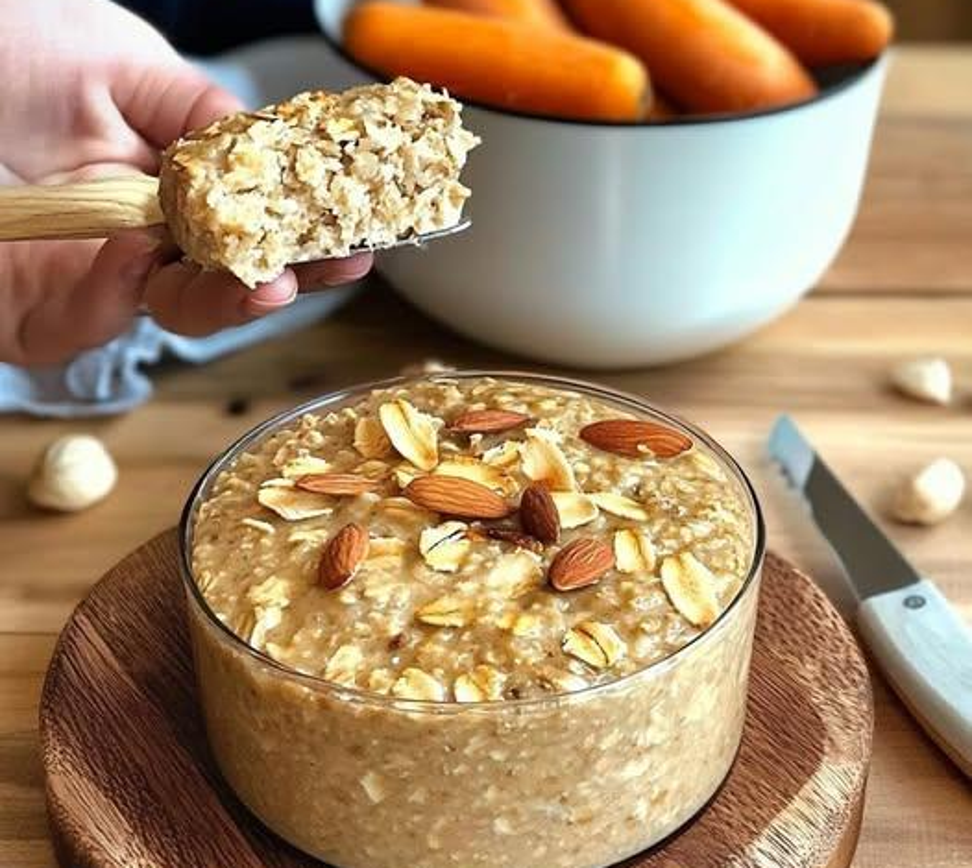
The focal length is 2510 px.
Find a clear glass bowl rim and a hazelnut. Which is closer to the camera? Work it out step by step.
Clear glass bowl rim: pixel (451, 375), depth ≈ 53.6 cm
Hazelnut: pixel (72, 473), depth ≈ 59.5 cm
Depths: 53.6 < 59.5
Answer: clear glass bowl rim
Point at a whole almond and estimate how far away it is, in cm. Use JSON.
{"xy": [634, 438], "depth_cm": 50.3}
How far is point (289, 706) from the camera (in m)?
0.45
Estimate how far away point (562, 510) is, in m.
0.48
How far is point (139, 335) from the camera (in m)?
0.65
